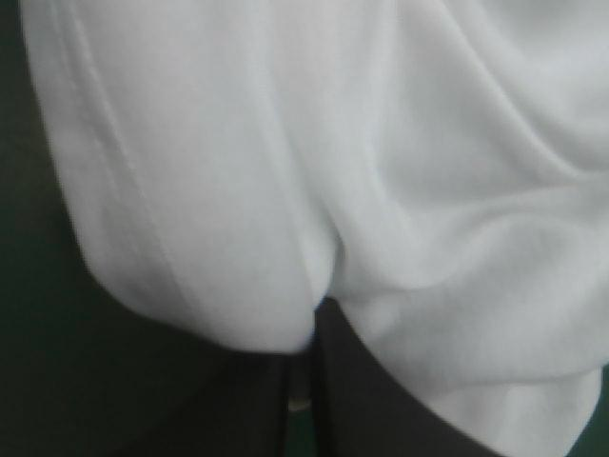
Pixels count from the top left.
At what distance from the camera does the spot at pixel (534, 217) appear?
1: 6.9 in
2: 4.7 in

2: 4.7 in

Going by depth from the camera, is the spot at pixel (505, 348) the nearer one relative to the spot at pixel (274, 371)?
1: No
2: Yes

1: No

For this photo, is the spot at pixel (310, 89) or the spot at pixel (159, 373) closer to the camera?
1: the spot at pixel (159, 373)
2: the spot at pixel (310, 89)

2: the spot at pixel (310, 89)

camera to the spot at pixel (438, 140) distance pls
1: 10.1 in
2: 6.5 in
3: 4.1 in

3: 4.1 in

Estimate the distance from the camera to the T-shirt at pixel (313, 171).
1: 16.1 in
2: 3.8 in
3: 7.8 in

2: 3.8 in

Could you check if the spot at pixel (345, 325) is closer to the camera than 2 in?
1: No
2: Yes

1: No

